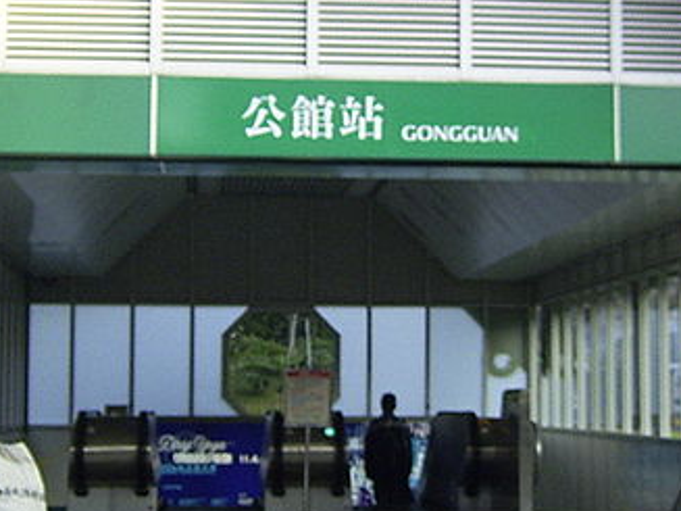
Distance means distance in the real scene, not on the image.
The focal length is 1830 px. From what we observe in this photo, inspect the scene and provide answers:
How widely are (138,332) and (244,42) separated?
13160 millimetres

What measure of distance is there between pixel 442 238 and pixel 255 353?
2969 mm

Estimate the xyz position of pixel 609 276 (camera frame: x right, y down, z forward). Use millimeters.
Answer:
(3136, 243, 21320)

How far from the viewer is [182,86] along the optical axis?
10345mm

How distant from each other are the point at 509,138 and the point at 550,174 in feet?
1.42

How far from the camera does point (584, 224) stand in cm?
1845

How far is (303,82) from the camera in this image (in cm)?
1041

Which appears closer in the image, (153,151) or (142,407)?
(153,151)

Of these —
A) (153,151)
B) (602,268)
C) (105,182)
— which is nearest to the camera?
(153,151)

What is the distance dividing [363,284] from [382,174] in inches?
510

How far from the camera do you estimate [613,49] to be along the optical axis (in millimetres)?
10641

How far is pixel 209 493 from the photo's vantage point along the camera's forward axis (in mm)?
17719

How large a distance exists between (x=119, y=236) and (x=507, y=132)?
37.6ft

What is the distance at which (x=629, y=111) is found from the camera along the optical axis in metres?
10.6

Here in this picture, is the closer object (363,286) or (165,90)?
(165,90)

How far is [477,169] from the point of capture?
1062 centimetres

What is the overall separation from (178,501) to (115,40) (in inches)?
321

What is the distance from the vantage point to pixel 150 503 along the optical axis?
56.8 ft

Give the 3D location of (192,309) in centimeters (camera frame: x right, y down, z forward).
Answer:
(-186, 68, 2325)

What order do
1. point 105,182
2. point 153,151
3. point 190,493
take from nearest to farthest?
1. point 153,151
2. point 105,182
3. point 190,493

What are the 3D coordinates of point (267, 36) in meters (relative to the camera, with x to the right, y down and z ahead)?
(-0.42, -1.25, 10.44)

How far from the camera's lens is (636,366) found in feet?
67.1
